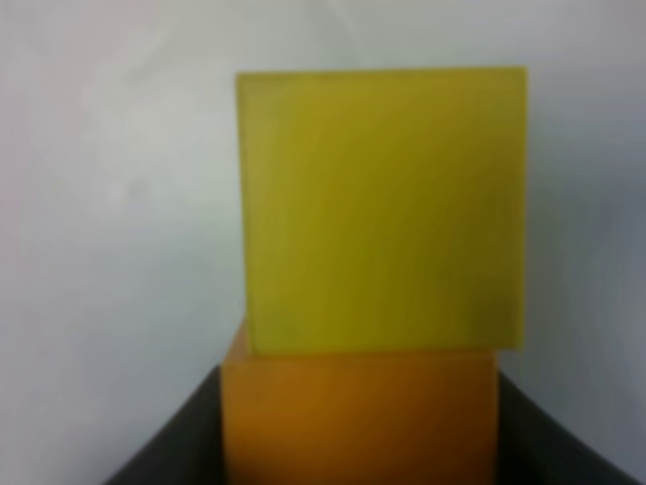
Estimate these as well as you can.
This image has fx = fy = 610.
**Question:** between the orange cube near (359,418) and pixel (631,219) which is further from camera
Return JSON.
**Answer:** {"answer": "pixel (631,219)"}

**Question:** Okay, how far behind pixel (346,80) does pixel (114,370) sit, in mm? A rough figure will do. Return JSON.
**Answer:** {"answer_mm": 62}

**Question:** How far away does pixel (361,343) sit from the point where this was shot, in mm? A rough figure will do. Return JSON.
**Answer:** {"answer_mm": 101}

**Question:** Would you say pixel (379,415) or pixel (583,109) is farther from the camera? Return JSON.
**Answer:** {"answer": "pixel (583,109)"}

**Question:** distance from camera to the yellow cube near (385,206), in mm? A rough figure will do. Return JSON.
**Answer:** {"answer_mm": 98}

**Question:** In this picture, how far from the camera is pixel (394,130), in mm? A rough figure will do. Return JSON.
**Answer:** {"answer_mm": 96}

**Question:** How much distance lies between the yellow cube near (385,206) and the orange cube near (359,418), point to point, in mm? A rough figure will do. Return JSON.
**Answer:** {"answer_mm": 35}

